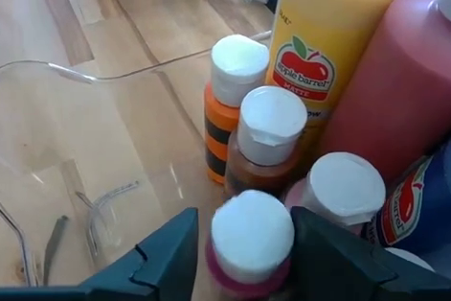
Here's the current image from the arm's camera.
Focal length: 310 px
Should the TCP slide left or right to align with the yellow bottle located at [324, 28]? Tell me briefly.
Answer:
The answer is right.
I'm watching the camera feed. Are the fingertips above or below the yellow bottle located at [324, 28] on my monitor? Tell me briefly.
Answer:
The fingertips appear below the yellow bottle located at [324, 28] in the image.
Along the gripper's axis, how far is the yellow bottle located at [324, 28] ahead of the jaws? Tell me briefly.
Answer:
That'd be 0.034 m.
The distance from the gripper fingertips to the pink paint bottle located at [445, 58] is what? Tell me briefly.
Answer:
Around 0.077 m to the pink paint bottle located at [445, 58].
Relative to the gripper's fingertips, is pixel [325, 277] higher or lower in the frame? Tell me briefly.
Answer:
In the frame, pixel [325, 277] appears lower than the gripper's fingertips.
